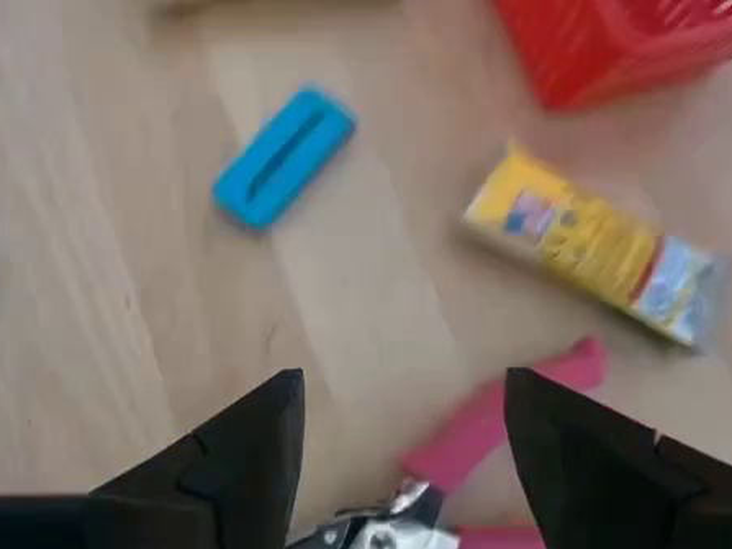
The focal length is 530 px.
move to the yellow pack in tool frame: Right by 6.9 cm, up by 1.0 cm, forward by 7.4 cm
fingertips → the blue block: 10.3 cm
